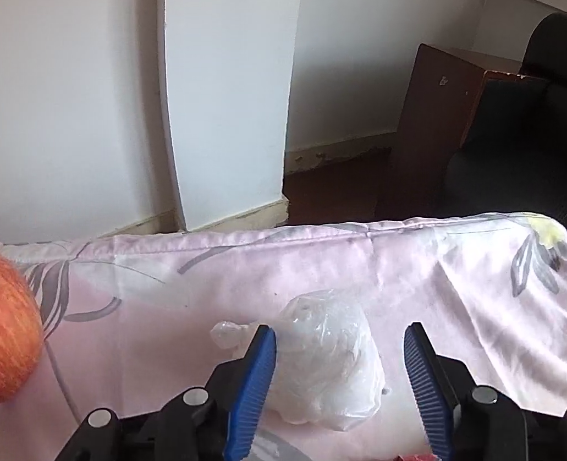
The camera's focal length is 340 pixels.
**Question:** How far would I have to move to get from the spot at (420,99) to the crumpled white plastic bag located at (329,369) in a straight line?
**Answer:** 0.730 m

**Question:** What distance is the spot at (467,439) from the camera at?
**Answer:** 0.058 m

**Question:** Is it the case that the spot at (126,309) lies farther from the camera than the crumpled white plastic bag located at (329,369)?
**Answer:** yes

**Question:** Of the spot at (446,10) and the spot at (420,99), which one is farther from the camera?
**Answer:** the spot at (446,10)

